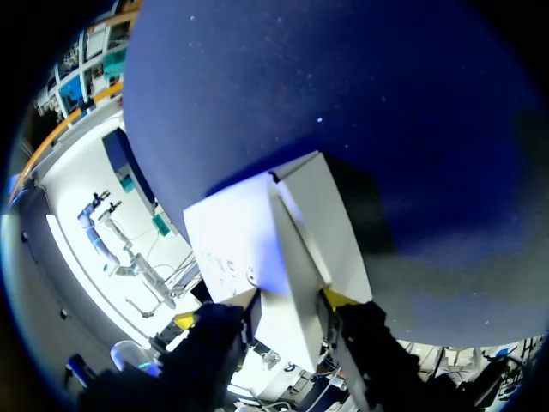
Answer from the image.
Which one is more distant from the lens: the box at (296, 249) or pixel (419, 322)?
1: pixel (419, 322)
2: the box at (296, 249)
1
What's the z-distance of pixel (250, 118) from the camera?
1: 2 inches
2: 3 inches
3: 4 inches
3
How far is the box at (296, 249) located from pixel (410, 251)?
1: 3 inches
2: 2 inches
3: 1 inch
1
